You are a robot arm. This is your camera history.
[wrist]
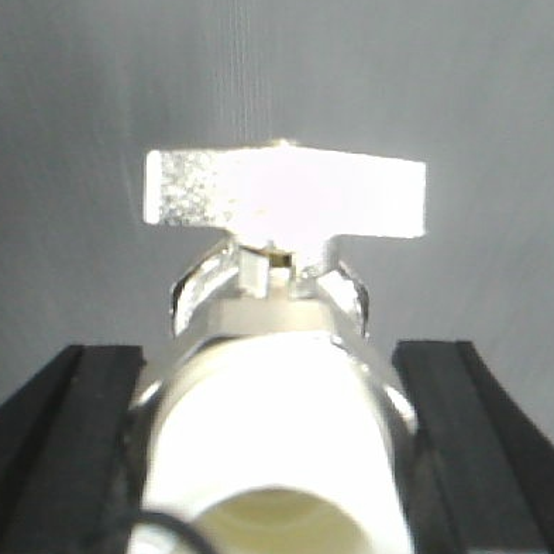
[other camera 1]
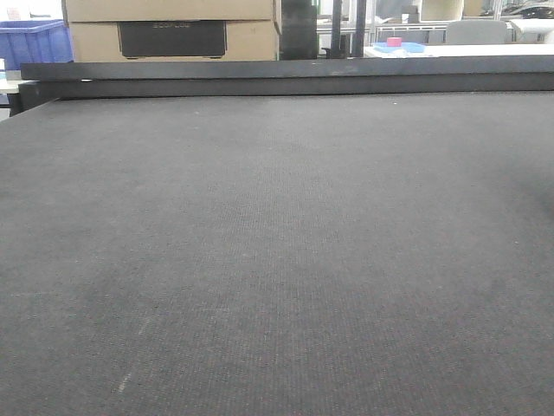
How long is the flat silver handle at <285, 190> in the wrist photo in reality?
4.9 cm.
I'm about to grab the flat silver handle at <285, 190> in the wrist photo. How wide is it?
1.8 cm.
